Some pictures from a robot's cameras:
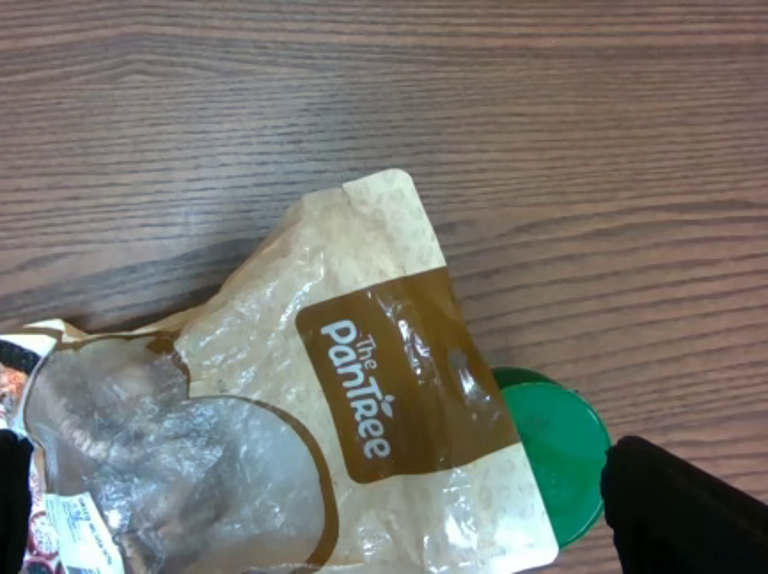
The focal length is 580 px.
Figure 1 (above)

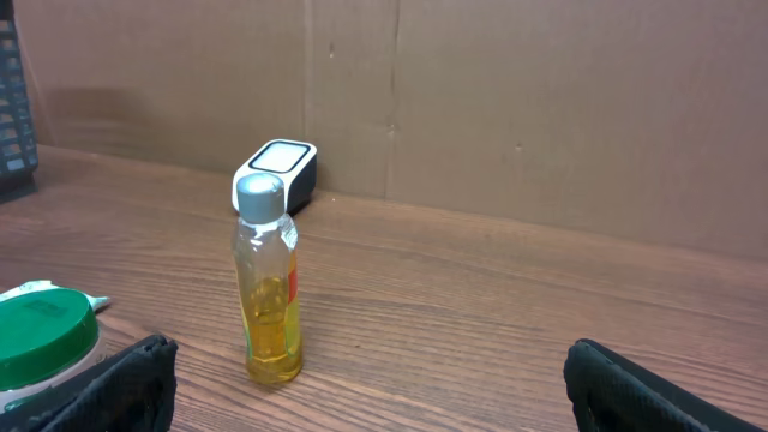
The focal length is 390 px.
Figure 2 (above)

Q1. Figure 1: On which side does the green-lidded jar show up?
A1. Right

